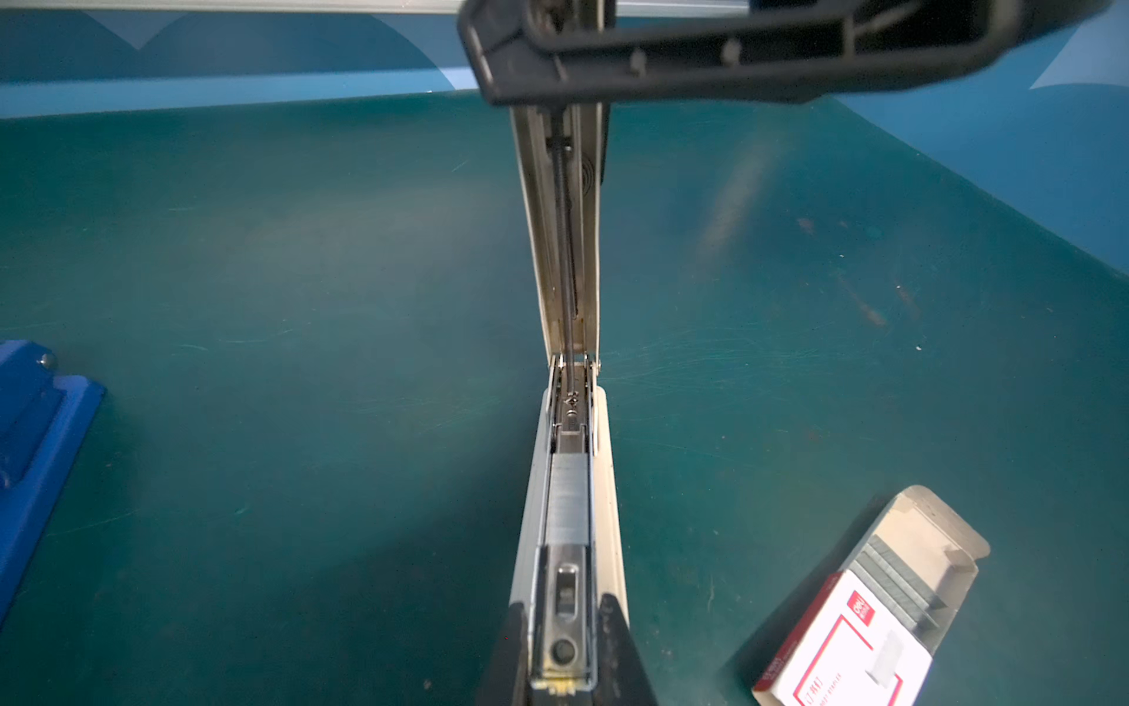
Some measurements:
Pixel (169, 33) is 3.1 centimeters above the table.
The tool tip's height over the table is 6.5 centimeters.
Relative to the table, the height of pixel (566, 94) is 14.5 centimeters.
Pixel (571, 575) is 8.0 centimeters above the table.
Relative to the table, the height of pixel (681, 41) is 15.4 centimeters.
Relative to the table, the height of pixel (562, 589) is 8.1 centimeters.
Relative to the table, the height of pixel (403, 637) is 0.0 centimeters.
